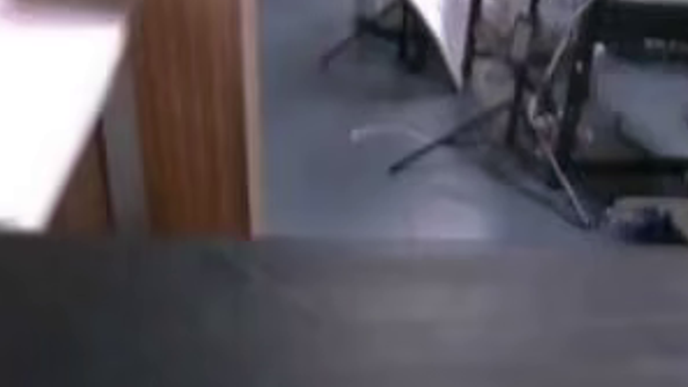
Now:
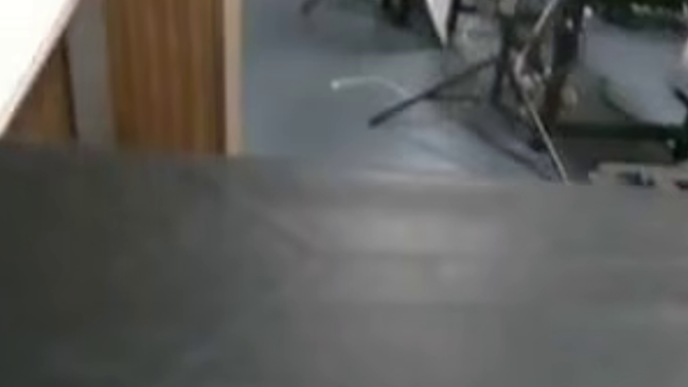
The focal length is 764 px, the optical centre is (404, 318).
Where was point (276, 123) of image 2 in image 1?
[300, 175]
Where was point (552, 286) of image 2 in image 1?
[538, 345]
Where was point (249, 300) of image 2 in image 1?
[267, 370]
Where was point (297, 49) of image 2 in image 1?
[318, 102]
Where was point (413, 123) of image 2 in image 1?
[432, 169]
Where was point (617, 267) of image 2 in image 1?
[598, 324]
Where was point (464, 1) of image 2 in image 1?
[478, 46]
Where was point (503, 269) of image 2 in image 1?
[494, 332]
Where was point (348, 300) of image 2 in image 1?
[354, 367]
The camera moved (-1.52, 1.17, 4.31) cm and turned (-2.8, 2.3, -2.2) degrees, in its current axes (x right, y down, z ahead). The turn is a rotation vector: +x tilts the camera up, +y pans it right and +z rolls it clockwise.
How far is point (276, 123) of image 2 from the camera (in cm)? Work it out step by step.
Same point in image 1: (300, 175)
Lens distortion: small
With the camera's turn undone = (300, 175) rotated by (2.8, -2.3, 2.2) degrees = (274, 130)
Disparity in y = 130 - 123 = 7 px, too small to triangulate
Depth by eye ≈ 221.4 cm
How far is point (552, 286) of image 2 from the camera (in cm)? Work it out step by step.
Same point in image 1: (538, 345)
Lens distortion: small
With the camera's turn undone = (538, 345) rotated by (2.8, -2.3, 2.2) degrees = (506, 312)
Disparity in x = 506 - 552 = -46 px
Pixels from centre = 506 - 404 = 102 px
Depth = (focal length · move right - pixels from centre · move ahead) / disparity = (764 · (-1.52) - 102 · 4.31) / (-46) = (-1161.28 - 439.62) / (-46) = -1600.9 / (-46) = 34.8 cm
